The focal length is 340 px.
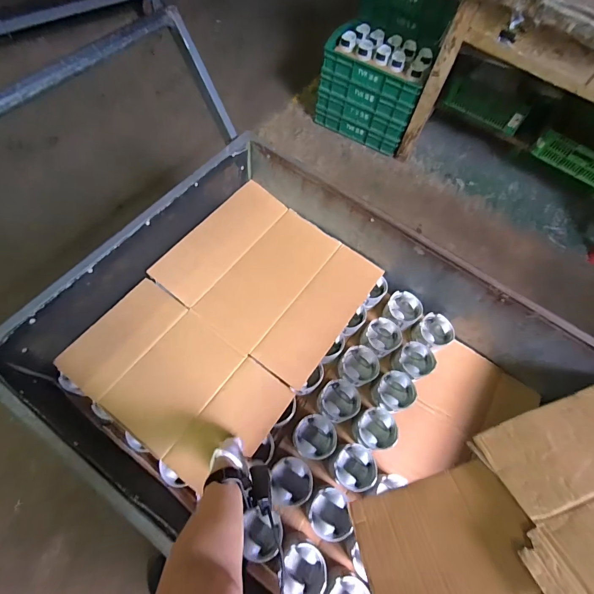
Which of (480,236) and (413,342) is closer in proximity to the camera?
(413,342)

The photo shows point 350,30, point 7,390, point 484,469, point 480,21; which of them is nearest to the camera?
point 484,469

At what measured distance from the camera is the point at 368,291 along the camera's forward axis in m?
0.94

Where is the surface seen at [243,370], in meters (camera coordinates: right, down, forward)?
(-0.123, 0.170, 0.776)

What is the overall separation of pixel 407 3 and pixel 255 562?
208.3 centimetres

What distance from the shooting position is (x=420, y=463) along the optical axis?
80.6 cm

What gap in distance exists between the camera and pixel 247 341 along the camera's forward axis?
881 mm

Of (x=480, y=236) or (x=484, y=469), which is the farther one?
(x=480, y=236)

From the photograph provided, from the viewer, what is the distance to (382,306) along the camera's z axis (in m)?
0.97

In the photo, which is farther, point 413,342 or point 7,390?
point 413,342

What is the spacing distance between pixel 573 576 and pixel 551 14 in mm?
1426

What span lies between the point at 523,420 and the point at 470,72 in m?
1.72

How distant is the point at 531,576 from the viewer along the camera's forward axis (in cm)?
39.6

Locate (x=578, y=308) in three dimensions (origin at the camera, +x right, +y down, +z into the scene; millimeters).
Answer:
(1289, 53, 1537)

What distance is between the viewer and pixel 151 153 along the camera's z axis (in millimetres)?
1596

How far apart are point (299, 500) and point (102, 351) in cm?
54.5

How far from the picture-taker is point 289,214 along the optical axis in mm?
969

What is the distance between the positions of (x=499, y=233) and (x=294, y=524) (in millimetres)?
1554

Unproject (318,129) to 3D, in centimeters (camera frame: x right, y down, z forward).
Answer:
(11.8, -90.7, 181.8)

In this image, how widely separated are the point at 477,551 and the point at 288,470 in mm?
391

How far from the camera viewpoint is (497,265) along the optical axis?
155.7cm

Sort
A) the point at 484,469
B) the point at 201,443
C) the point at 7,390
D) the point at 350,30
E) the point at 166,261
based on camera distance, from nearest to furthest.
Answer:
1. the point at 484,469
2. the point at 7,390
3. the point at 201,443
4. the point at 166,261
5. the point at 350,30

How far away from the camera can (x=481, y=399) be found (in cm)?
90.6
